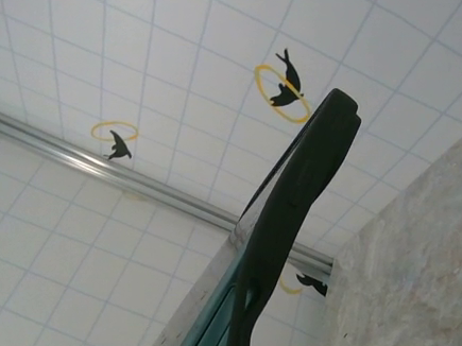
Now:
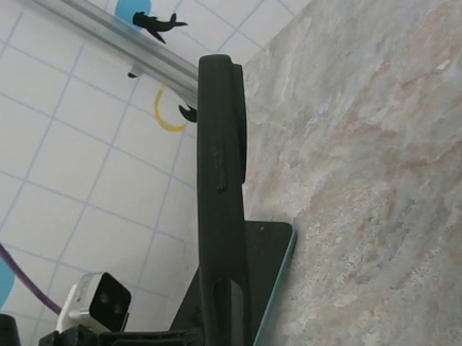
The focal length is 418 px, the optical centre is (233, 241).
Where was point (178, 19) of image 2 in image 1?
hidden
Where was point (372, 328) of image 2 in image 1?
out of view
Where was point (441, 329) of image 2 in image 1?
out of view
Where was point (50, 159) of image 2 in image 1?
hidden
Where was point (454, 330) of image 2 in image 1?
out of view
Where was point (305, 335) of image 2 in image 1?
out of view
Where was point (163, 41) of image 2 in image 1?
hidden
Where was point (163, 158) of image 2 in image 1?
[287, 314]
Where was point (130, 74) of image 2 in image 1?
hidden
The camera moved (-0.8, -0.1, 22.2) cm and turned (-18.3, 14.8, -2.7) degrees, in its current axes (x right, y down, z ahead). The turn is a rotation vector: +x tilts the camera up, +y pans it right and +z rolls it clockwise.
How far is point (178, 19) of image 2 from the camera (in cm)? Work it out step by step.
Same point in image 1: hidden, so can't triangulate
Depth by eye ≈ 55.4 cm
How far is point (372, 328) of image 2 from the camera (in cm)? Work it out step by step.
Same point in image 1: out of view, so can't triangulate
Depth by eye ≈ 22.2 cm
